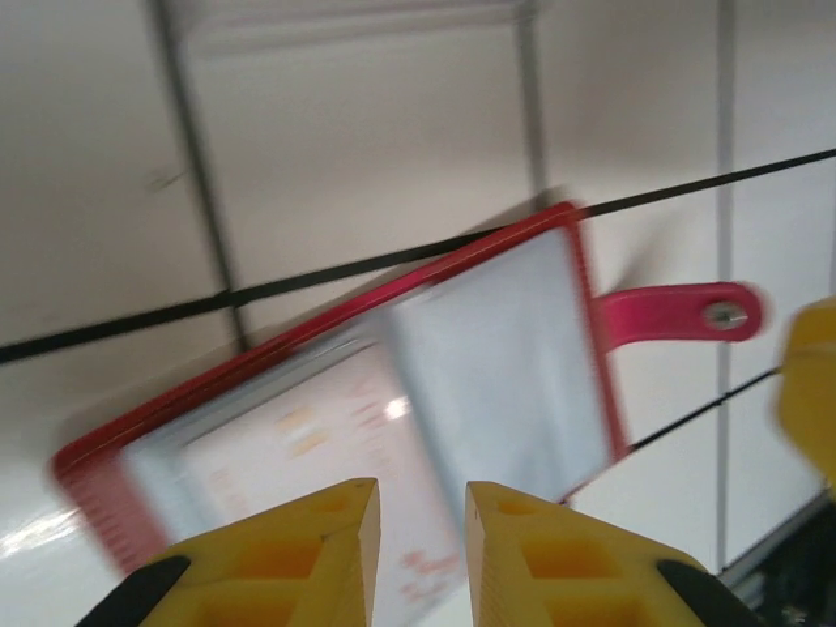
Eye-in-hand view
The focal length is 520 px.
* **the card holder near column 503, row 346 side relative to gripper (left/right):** right
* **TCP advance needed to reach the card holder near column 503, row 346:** 0.071 m
